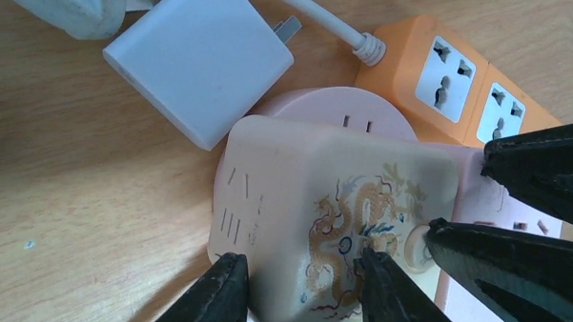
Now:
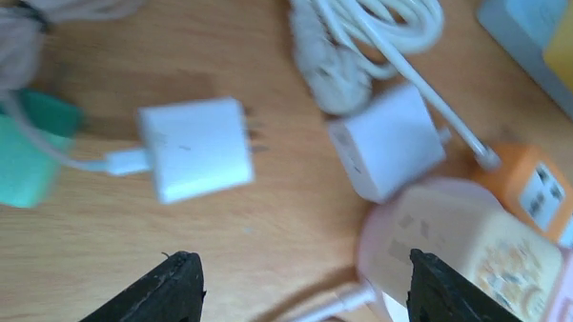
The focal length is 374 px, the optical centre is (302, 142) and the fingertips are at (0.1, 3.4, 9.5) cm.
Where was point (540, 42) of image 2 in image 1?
out of view
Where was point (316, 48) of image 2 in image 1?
out of view
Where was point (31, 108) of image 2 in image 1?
out of view
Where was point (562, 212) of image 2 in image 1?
[478, 93]
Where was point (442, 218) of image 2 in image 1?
[262, 164]
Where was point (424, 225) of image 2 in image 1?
[247, 180]
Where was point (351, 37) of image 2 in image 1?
out of view
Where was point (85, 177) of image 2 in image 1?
out of view
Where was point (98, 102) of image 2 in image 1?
out of view
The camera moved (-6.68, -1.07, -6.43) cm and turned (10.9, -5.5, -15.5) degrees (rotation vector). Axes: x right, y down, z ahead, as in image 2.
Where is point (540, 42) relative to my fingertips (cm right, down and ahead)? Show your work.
Same point in image 1: out of view, so can't triangulate
Estimated depth: about 24.4 cm
Right of the camera: about 15.7 cm
Down from the camera: about -6.6 cm
Offset = (right, down, depth) - fingertips = (15.7, -6.6, 24.4) - (0.1, 3.4, 9.5) = (15.6, -10.0, 14.9) cm
Is that point where the fingertips would close? no
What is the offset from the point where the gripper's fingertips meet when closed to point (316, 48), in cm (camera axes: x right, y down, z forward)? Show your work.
Same point in image 1: out of view, so can't triangulate
Estimated depth: about 18.4 cm
Right of the camera = (x - centre x) * depth / focal length = (316 - 302) * 18.4 / 374 = 0.7 cm
Down from the camera = (y - centre y) * depth / focal length = (48 - 142) * 18.4 / 374 = -4.6 cm
Offset = (right, down, depth) - fingertips = (0.7, -4.6, 18.4) - (0.1, 3.4, 9.5) = (0.6, -8.0, 8.9) cm
Is that point where the fingertips would close? no
